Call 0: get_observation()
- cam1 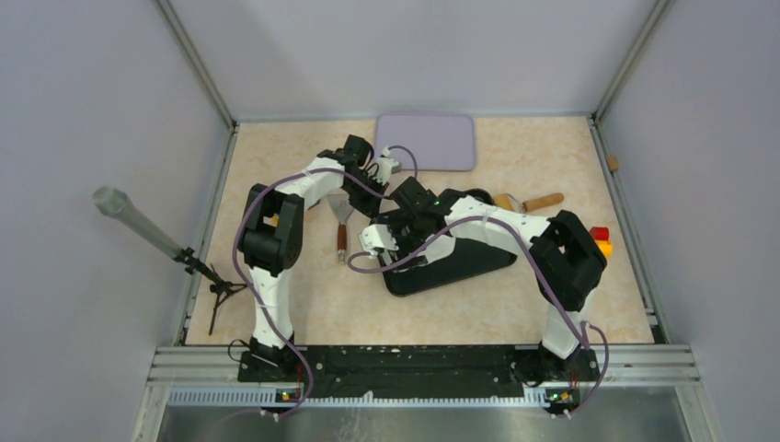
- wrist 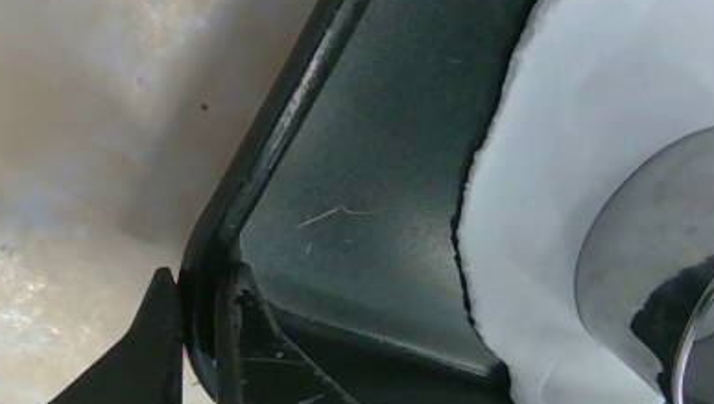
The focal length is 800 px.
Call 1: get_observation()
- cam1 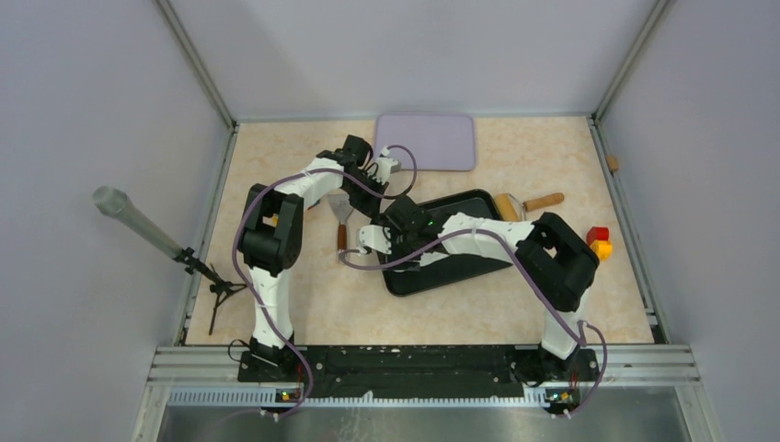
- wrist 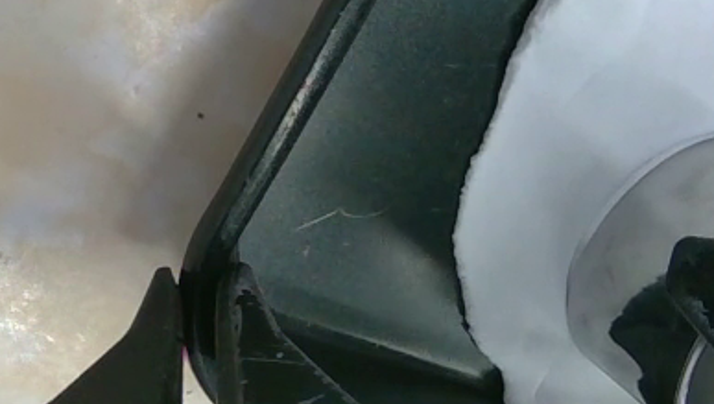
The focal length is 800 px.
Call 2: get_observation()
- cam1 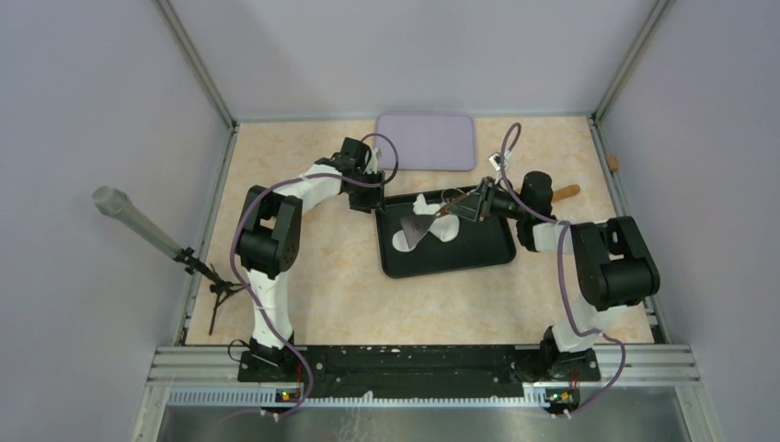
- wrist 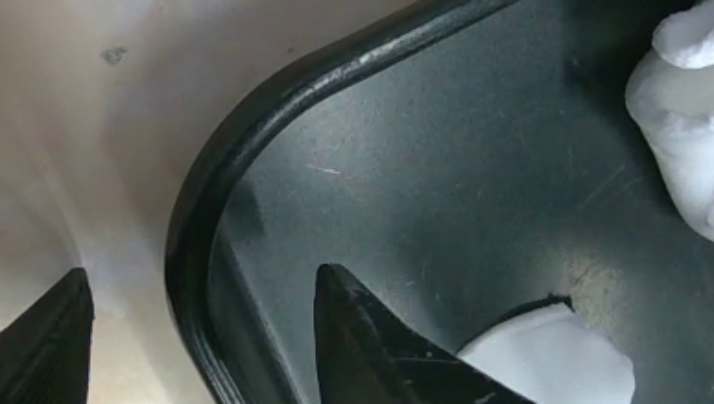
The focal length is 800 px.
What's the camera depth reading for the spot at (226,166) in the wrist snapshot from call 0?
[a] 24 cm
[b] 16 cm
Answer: b
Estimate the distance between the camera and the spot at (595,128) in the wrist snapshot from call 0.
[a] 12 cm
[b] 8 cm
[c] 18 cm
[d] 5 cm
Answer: c
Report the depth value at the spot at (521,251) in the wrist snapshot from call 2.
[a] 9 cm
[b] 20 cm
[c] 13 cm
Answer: b
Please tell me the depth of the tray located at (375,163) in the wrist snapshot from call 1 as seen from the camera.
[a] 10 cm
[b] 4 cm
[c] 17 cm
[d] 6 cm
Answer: c
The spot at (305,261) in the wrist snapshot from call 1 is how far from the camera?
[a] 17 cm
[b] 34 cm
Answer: a
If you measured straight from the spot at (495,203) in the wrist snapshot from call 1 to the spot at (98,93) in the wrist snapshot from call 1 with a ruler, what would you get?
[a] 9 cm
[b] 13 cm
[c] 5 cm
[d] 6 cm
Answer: a
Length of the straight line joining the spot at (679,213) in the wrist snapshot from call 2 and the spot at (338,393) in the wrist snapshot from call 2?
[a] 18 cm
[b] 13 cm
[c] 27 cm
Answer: b
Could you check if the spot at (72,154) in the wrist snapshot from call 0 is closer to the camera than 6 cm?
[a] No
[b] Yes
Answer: a
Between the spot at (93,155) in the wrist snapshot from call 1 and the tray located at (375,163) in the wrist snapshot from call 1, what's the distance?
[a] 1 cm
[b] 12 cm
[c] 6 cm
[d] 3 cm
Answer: c
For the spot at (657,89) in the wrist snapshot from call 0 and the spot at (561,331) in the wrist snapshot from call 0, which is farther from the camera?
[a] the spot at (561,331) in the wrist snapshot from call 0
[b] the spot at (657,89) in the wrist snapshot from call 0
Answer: a
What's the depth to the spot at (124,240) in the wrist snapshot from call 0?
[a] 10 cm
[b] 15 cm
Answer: b
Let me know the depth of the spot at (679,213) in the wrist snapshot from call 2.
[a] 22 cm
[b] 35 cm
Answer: a
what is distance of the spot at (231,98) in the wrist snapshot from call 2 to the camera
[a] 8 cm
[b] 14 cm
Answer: b
